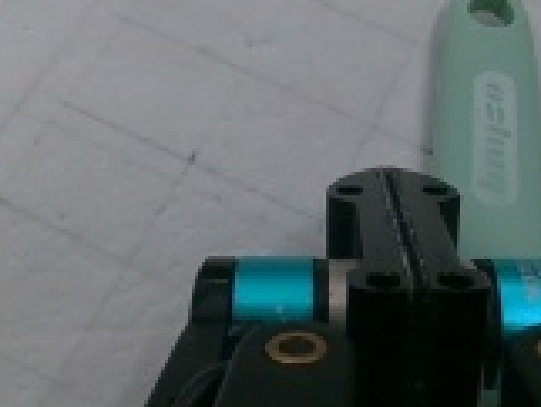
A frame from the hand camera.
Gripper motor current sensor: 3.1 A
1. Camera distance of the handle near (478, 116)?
Looks like 117 mm.
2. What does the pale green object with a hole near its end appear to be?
It appears to be the handle of a utensil or tool.
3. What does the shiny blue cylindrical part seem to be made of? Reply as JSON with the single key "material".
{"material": "metal"}
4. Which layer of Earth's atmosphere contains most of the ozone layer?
Most of the ozone layer is in the stratosphere.
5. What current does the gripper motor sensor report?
The gripper motor sensor reports 3.1 A.
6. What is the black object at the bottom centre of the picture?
It is the robot's gripper, with its jaws close together.
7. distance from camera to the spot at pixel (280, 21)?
Roughly 133 mm.
